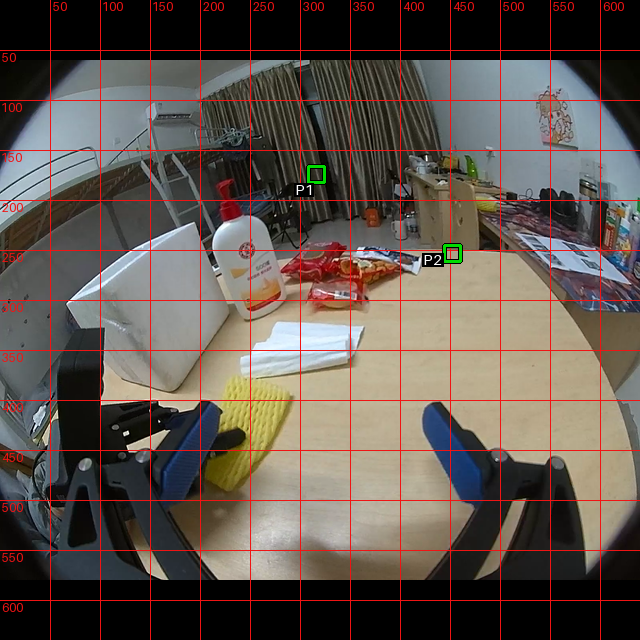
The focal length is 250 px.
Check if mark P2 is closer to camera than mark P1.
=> Yep
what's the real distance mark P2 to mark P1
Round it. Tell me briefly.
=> Estimated: 332 cm.
